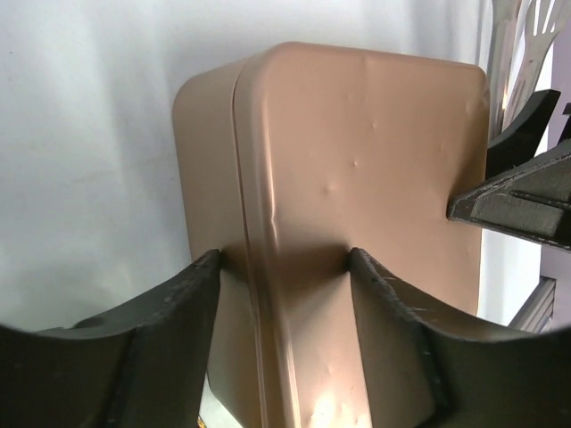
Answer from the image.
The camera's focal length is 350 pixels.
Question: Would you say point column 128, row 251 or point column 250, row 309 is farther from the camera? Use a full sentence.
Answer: Measured from the camera, the farther of point column 128, row 251 and point column 250, row 309 is point column 128, row 251.

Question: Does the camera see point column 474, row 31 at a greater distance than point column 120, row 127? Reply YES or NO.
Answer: YES

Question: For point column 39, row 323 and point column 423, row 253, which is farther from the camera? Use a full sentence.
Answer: Between point column 39, row 323 and point column 423, row 253, the greater distance from the camera belongs to point column 423, row 253.

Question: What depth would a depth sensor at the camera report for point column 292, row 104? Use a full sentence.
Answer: From where the picture was taken, point column 292, row 104 is about 11.8 centimeters away.

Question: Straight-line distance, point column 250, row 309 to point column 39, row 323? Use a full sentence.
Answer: Point column 39, row 323 lies at a distance from point column 250, row 309 of about 8.5 centimeters.

